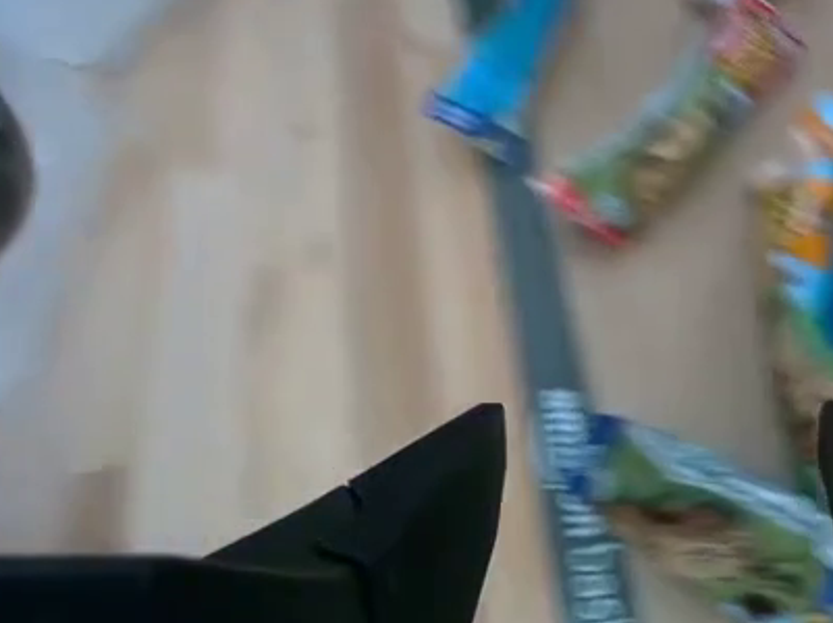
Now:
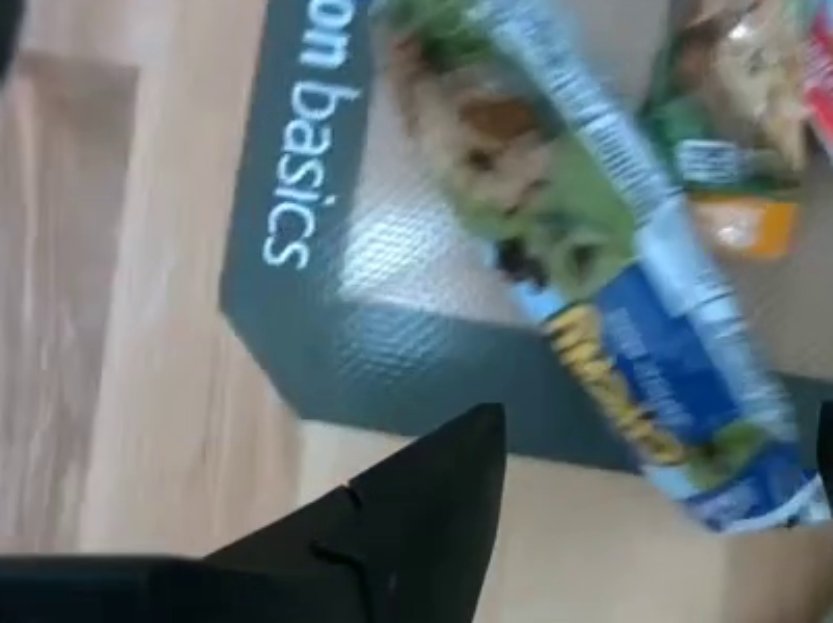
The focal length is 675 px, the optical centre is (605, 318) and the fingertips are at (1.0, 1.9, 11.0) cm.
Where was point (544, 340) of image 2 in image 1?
out of view
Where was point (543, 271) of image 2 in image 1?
[776, 604]
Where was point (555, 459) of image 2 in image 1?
out of view
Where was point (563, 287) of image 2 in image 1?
[796, 607]
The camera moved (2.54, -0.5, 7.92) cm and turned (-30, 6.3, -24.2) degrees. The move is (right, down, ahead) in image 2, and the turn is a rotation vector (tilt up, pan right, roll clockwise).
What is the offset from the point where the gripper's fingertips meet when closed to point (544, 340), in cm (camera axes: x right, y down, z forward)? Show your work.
In image 1: out of view, so can't triangulate
Depth ≈ 14.5 cm
Right of the camera = (x - centre x) × depth / focal length = (544 - 605) × 14.5 / 675 = -1.3 cm
Down from the camera = (y - centre y) × depth / focal length = (340 - 318) × 14.5 / 675 = 0.5 cm
From the fingertips = (right, down, depth) - fingertips = (-1.3, 0.5, 14.5) - (1.0, 1.9, 11.0) = (-2.3, -1.4, 3.5) cm
Is that point where the fingertips would close? no
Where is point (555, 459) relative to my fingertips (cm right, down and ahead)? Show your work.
In image 1: out of view, so can't triangulate
Depth ≈ 14.6 cm
Right of the camera = (x - centre x) × depth / focal length = (555 - 605) × 14.6 / 675 = -1.1 cm
Down from the camera = (y - centre y) × depth / focal length = (459 - 318) × 14.6 / 675 = 3.0 cm
From the fingertips = (right, down, depth) - fingertips = (-1.1, 3.0, 14.6) - (1.0, 1.9, 11.0) = (-2.1, 1.1, 3.6) cm
Is that point where the fingertips would close? no
